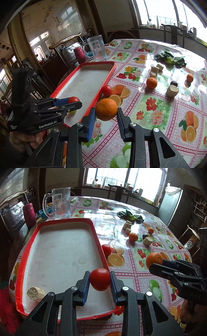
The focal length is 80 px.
The red tomato seen at 99,279 and the tablecloth seen at 135,278 sit about 12.8 cm from each other.
The camera depth at the red-rimmed tray seen at 95,235 is 22.9 cm.
Seen from the camera, the red tomato seen at 99,279 lies at a depth of 10.2 cm.
